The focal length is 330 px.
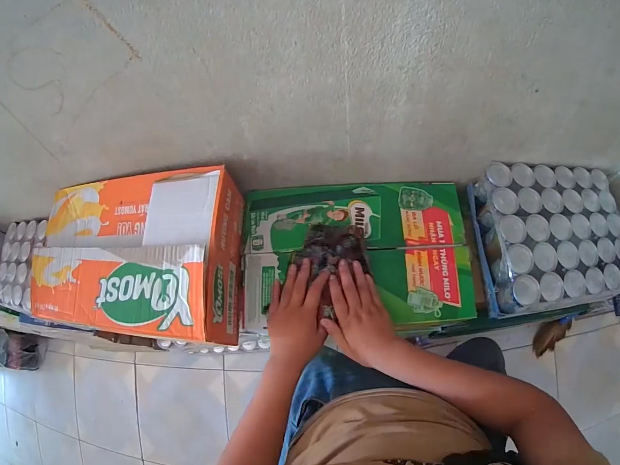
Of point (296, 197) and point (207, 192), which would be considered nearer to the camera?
point (207, 192)

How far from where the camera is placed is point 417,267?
525 millimetres

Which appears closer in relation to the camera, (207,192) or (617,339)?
(207,192)

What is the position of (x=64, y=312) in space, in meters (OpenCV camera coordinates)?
(-0.435, 0.128, 0.441)

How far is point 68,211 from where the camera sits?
52.1cm

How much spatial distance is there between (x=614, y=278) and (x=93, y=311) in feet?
2.98

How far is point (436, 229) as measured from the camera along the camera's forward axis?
1.768 ft

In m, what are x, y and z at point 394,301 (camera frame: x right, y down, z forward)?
(0.136, 0.111, 0.510)

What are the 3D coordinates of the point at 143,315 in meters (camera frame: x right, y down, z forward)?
(-0.246, 0.115, 0.421)

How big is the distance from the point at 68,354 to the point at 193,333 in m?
1.26

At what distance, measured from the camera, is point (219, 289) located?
0.46 m

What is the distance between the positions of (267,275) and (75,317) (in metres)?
0.35

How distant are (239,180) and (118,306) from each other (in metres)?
0.29

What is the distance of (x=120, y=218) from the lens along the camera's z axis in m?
0.51

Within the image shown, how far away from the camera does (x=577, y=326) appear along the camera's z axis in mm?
879

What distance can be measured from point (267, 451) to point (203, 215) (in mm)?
345

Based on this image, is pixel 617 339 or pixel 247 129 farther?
pixel 617 339

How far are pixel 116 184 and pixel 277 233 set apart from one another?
0.31 meters

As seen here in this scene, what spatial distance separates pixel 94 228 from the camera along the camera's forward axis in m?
0.51

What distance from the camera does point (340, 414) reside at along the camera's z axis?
38.2 centimetres

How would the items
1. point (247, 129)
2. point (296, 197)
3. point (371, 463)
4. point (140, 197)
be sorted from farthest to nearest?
point (296, 197), point (140, 197), point (247, 129), point (371, 463)

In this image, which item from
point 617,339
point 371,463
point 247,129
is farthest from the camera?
point 617,339

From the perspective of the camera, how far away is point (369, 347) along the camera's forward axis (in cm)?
44.1
